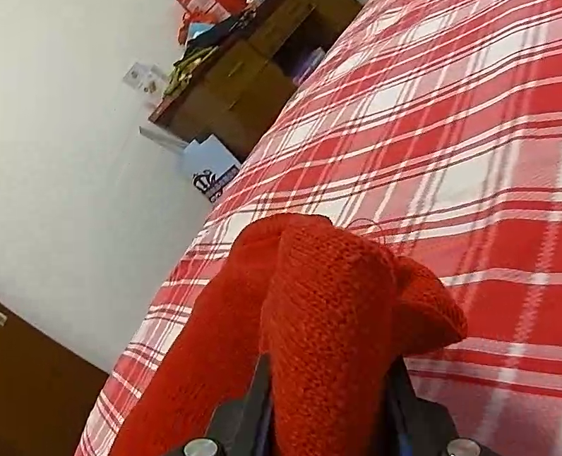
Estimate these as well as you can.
Tell me the distance from the viewpoint to the spot at pixel (x=83, y=182). Reply in plain English.
Its depth is about 6.3 ft.
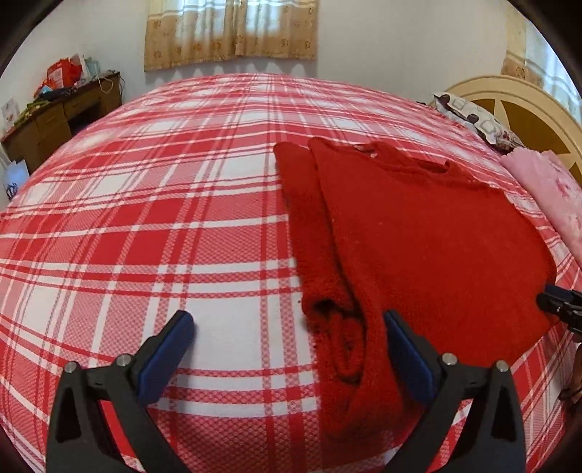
Tell me the distance from the viewpoint to the spot at pixel (x=437, y=168). Reply in plain English.
Its depth is about 0.8 ft.
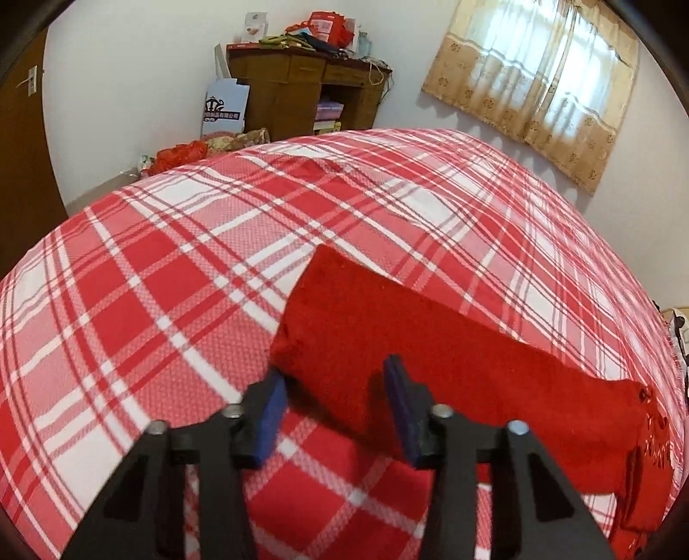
Tell me the distance from the viewpoint to the spot at pixel (x=522, y=182). Reply in plain English.
Its depth is about 1.9 ft.
